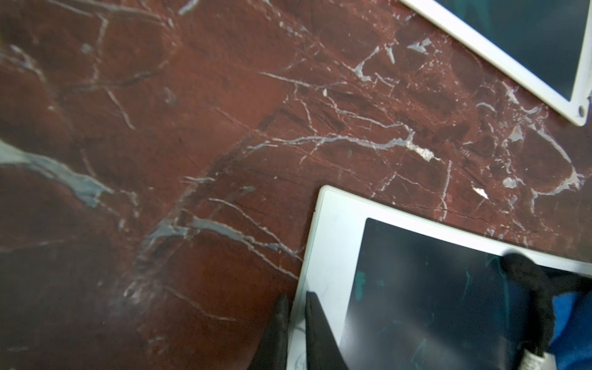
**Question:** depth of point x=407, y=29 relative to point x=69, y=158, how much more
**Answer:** My estimate is 0.040 meters.

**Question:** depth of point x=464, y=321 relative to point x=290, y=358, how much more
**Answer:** My estimate is 0.027 meters.

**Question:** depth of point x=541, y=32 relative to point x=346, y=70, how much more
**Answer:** My estimate is 0.034 meters.

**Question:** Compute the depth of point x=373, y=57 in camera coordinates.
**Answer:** Estimated at 0.110 meters.

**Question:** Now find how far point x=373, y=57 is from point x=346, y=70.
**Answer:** The distance is about 0.019 meters.

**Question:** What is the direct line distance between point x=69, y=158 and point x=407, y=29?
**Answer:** About 0.167 meters apart.

